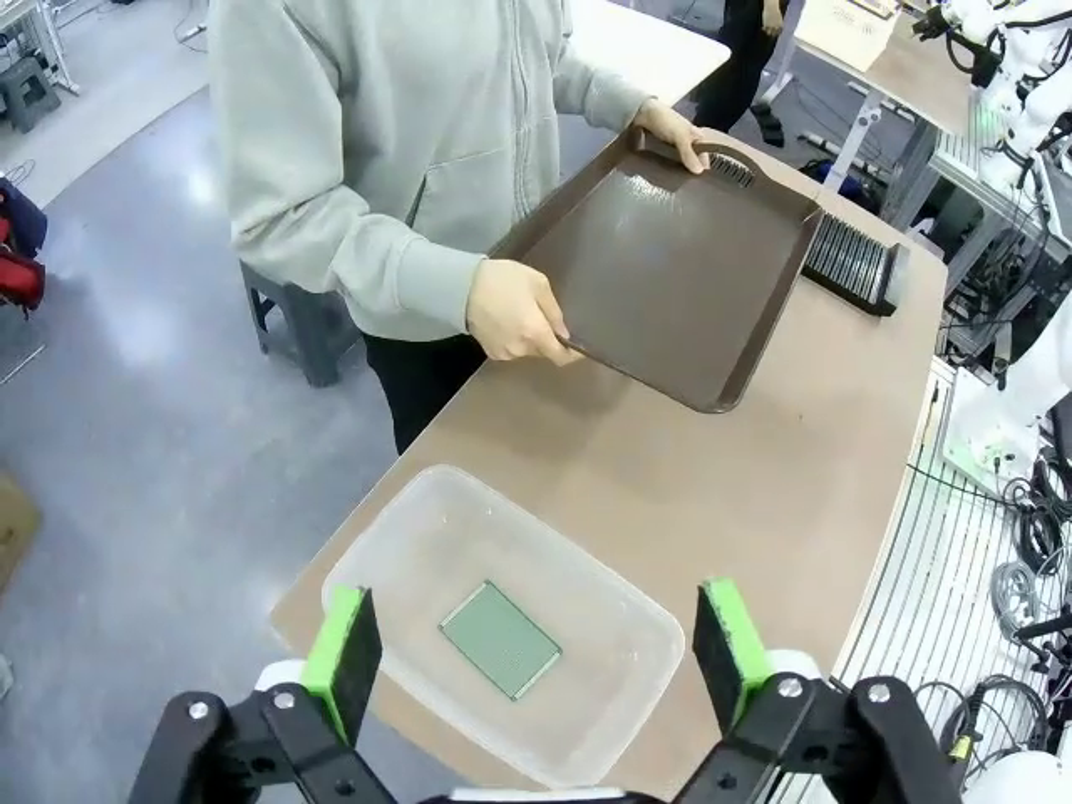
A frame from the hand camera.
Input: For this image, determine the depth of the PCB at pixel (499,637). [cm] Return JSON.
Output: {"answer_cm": 64.2}
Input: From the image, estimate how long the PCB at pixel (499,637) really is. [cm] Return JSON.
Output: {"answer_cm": 11.7}
